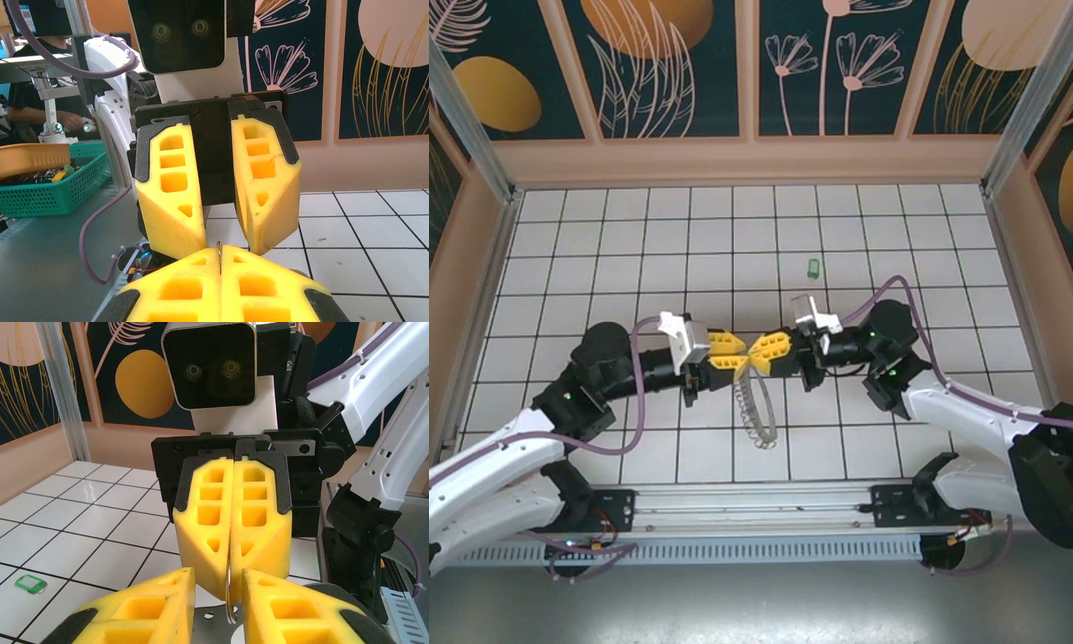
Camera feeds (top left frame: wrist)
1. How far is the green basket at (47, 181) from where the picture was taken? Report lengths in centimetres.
Approximately 65.3 cm.
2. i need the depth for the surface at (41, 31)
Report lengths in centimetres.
Roughly 76.8 cm from the viewpoint.
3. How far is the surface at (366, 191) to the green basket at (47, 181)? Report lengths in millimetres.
Approximately 783 mm.
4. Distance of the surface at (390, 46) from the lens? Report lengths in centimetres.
About 58.5 cm.
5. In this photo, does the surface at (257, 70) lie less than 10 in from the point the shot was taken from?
No.
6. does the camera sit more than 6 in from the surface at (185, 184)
No.
